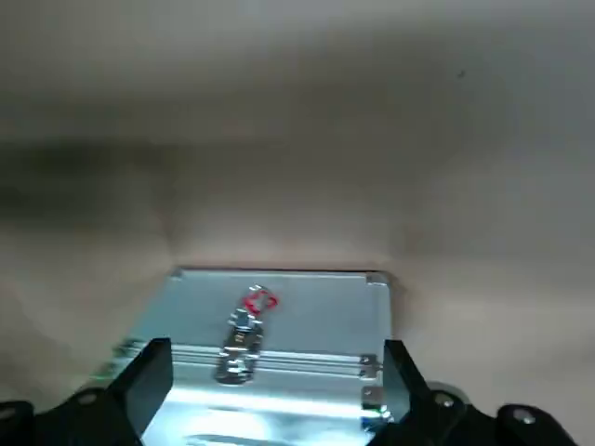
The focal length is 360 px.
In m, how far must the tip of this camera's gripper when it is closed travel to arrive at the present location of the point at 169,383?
0.046

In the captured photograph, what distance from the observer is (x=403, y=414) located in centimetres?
10.1

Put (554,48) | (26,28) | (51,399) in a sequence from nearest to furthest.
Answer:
(554,48) → (26,28) → (51,399)

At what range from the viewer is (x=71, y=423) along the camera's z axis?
0.283ft

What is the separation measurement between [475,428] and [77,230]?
0.446 metres

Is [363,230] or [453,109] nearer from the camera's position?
[453,109]

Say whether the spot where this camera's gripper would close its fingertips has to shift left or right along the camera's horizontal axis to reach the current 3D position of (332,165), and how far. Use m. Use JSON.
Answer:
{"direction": "right", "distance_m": 0.037}

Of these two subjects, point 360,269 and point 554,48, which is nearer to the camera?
point 554,48

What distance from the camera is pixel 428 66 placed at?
0.857 feet

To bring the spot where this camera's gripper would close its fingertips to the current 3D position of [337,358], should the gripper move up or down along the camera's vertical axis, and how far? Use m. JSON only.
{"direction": "down", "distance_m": 0.053}

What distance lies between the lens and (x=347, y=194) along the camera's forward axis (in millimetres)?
330

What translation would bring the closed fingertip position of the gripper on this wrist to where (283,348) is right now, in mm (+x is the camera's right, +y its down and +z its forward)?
(-5, 50, 143)

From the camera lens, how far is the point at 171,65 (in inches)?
11.53

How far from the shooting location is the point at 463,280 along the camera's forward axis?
0.361 m

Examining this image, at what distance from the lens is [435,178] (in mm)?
308

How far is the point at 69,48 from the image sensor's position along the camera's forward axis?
0.300 m

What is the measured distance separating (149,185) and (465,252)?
318mm

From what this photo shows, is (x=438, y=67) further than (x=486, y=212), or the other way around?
(x=486, y=212)

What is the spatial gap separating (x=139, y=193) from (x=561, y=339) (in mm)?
471

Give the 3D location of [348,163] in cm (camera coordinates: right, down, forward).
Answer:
(4.3, -5.6, 31.4)

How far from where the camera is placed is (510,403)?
17.72 inches

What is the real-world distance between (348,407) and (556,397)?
33.5cm

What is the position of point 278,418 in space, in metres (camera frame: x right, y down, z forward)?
(-0.016, 0.145, 0.272)

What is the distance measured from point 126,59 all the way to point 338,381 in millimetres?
310

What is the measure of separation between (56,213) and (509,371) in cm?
55.6

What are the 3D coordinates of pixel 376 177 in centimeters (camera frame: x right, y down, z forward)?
(6.8, -4.5, 31.6)

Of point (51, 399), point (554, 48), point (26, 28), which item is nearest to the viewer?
point (554, 48)
